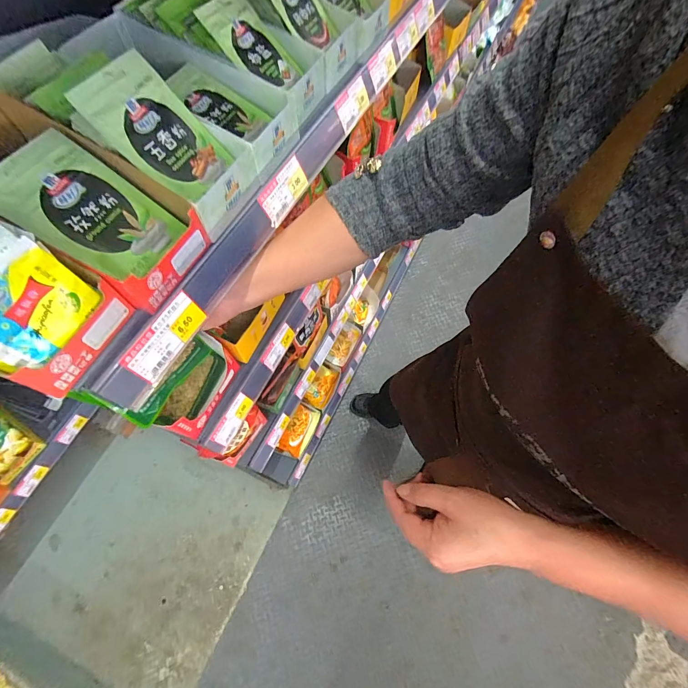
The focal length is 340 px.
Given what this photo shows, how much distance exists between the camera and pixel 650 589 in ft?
0.803

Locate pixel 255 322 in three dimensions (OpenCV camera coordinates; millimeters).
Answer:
(-136, -33, 528)

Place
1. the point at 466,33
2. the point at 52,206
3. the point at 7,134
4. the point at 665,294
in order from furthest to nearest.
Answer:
the point at 466,33
the point at 7,134
the point at 52,206
the point at 665,294

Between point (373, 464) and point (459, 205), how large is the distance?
114.5 cm

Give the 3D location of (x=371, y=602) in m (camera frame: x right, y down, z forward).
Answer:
(0.093, 0.858, 1.139)

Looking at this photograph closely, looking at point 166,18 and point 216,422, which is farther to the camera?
point 216,422

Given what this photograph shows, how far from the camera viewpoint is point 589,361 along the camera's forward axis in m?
0.221

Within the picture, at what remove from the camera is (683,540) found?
0.208 m

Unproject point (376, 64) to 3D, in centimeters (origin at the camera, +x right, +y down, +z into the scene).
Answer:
(4.6, -40.5, 49.6)

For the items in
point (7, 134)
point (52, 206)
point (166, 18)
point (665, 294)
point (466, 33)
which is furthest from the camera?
point (466, 33)

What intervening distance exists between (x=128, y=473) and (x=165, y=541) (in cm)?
27.9

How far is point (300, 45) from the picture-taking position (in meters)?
0.405

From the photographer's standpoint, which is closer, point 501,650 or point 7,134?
point 7,134

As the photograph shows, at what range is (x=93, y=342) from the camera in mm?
259

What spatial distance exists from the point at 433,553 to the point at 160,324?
0.981 feet

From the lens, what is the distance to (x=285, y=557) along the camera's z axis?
1165 mm

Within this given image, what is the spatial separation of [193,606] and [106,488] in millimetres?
510

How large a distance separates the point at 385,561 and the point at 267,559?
1.322 ft

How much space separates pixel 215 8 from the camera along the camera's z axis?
1.167 feet

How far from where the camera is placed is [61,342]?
0.780ft

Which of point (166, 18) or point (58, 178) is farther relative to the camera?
point (166, 18)

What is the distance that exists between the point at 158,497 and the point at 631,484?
1.412m

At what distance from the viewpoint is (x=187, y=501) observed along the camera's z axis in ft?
4.033
